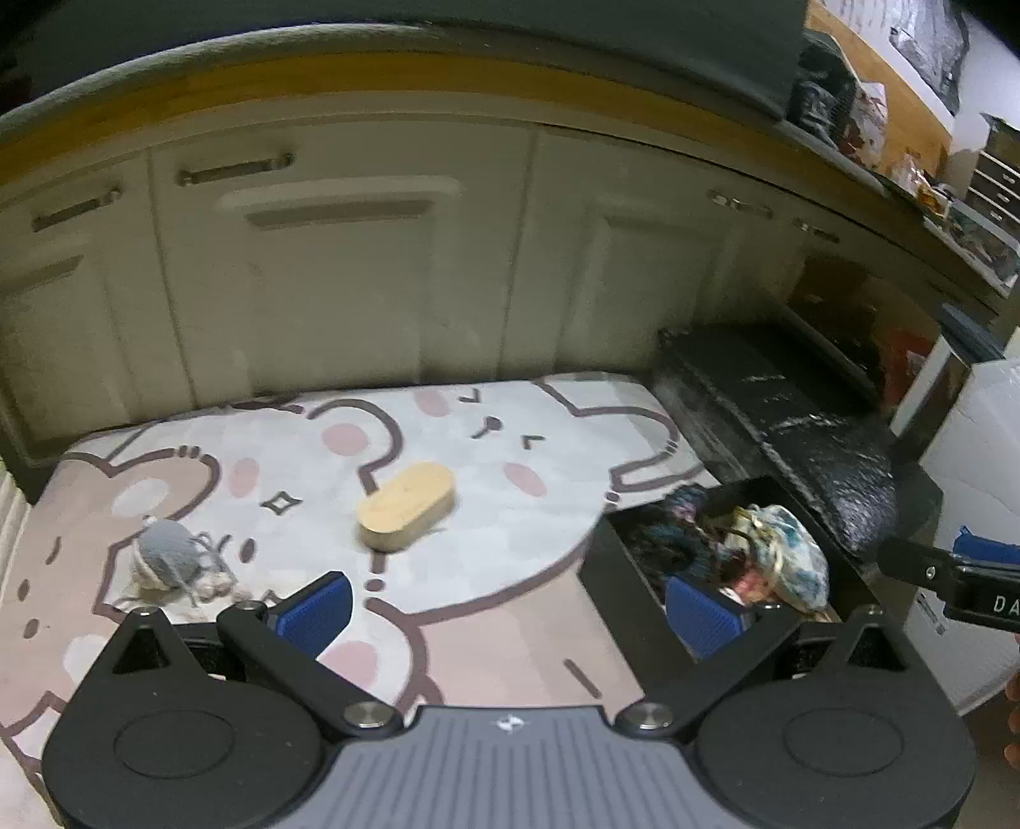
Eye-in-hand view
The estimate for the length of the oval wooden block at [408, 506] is 9.3 centimeters.
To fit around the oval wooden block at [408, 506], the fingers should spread 5.2 centimeters.
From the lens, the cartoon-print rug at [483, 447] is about 45.1 centimeters away.
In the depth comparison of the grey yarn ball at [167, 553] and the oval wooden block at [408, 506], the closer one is the grey yarn ball.
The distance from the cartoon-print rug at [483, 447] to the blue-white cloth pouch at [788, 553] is 28.4 centimeters.
